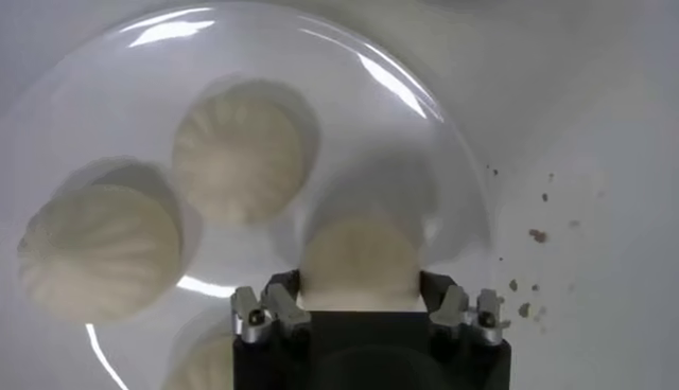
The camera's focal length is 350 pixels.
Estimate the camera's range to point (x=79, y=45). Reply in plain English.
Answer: As far as I can tell, point (x=79, y=45) is 22.5 centimetres from the camera.
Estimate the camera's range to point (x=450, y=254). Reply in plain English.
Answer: As far as I can tell, point (x=450, y=254) is 24.5 centimetres from the camera.
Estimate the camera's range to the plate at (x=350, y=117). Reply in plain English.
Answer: As far as I can tell, the plate at (x=350, y=117) is 23.7 centimetres from the camera.
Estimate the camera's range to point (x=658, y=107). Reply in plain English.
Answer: As far as I can tell, point (x=658, y=107) is 27.7 centimetres from the camera.
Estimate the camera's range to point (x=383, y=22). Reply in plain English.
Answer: As far as I can tell, point (x=383, y=22) is 25.0 centimetres from the camera.
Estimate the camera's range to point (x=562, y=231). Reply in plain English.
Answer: As far as I can tell, point (x=562, y=231) is 26.5 centimetres from the camera.
